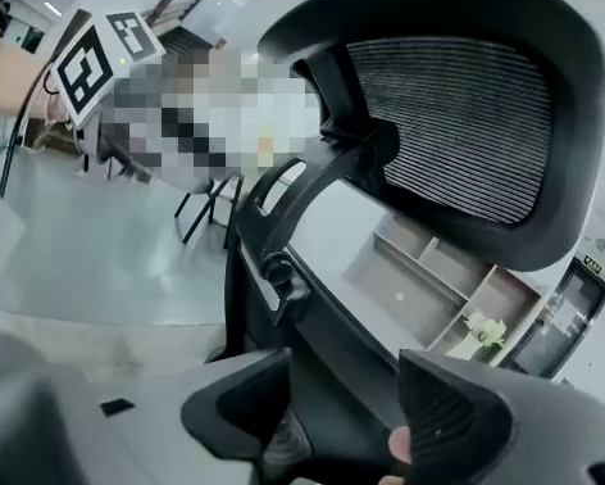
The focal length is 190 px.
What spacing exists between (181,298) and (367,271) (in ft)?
3.598

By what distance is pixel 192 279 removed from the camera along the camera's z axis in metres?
1.182

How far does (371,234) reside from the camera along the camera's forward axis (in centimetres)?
107.1

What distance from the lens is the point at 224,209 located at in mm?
1944

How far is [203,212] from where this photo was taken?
1378mm

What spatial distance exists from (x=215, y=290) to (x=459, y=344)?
4.436 feet

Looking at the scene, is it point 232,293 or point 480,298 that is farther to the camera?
point 480,298

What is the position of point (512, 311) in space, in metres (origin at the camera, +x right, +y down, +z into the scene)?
(0.903, 0.293, 0.514)

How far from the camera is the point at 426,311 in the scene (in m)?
0.836

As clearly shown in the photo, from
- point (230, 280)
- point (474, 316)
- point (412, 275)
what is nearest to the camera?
point (230, 280)

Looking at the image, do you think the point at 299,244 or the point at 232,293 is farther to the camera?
the point at 299,244

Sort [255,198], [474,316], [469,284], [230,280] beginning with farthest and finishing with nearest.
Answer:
[469,284] → [474,316] → [230,280] → [255,198]

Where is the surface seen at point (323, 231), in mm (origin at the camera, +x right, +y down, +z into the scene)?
(153, -81, 1421)

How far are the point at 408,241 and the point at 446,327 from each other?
0.498 metres

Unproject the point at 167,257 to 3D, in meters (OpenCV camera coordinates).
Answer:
(-0.903, 0.084, 1.210)

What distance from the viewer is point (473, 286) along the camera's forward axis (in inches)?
26.22

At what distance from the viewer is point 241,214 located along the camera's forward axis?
0.524 feet

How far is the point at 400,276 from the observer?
0.992m

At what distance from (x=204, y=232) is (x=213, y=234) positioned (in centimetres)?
9.0

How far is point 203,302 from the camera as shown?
1079mm

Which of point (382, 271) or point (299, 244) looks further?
point (299, 244)

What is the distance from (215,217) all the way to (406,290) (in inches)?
71.77

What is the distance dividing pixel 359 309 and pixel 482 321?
21.66 inches
